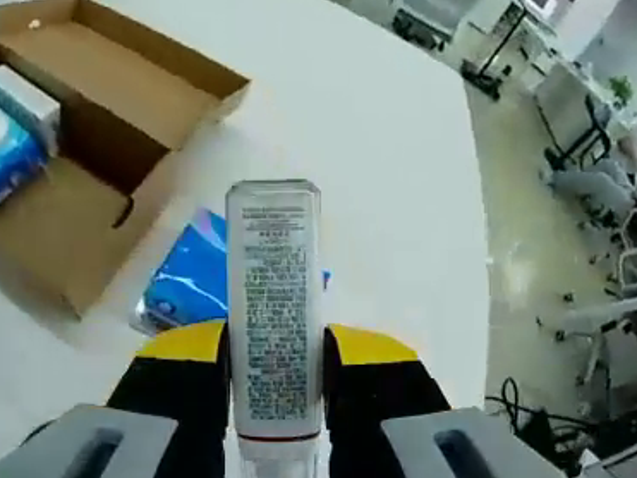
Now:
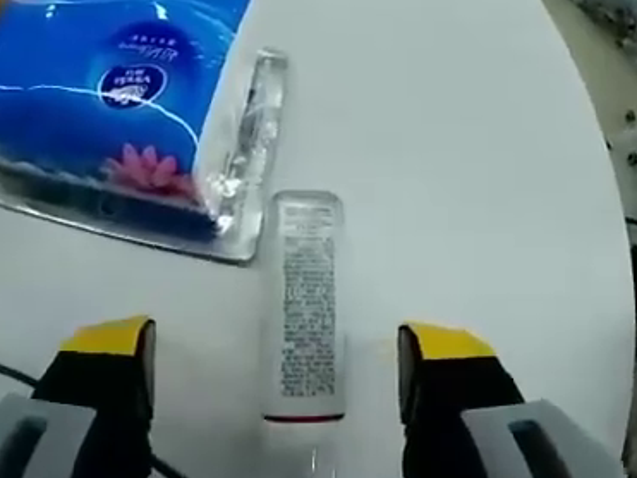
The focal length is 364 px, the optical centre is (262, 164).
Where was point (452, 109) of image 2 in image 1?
[396, 335]
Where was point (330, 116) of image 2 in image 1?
hidden
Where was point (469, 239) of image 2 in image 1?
hidden
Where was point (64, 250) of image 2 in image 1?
hidden
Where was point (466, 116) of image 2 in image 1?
[402, 340]
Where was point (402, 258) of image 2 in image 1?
hidden
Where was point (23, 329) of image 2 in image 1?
hidden
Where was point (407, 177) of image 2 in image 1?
hidden
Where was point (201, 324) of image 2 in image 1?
hidden
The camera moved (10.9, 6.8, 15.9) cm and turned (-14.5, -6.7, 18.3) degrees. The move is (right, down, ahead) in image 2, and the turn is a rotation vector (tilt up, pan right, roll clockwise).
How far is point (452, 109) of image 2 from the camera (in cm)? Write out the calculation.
In image 1: (396, 335)
Lens distortion: too large to triangulate
Depth ≈ 19.0 cm
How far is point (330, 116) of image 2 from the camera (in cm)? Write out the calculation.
In image 1: hidden, so can't triangulate
Depth ≈ 18.4 cm
